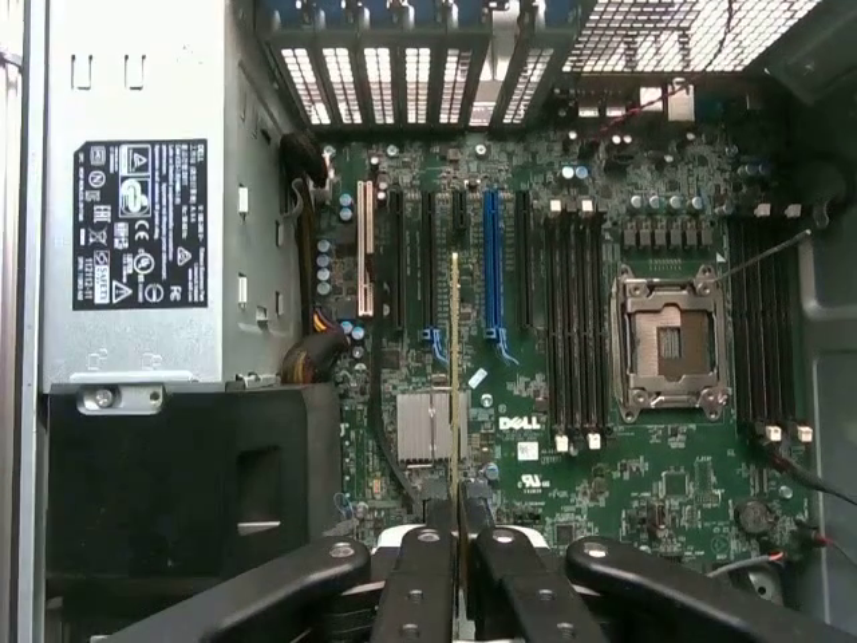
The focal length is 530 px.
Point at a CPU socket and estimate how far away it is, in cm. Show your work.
Position in the image: (671, 362)
Edges: (667, 279), (673, 408)
Size in the image = √((673 - 667)² + (408 - 279)²) = 129 px
Physical size ≈ 8.4 cm
Depth = focal length · physical size / size in the image = 530 · 8.4 / 129 = 34.5 cm
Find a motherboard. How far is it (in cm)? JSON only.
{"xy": [620, 367], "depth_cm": 34.0}
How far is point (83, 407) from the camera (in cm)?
19.1
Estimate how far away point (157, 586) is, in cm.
18.8
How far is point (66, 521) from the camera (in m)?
0.189
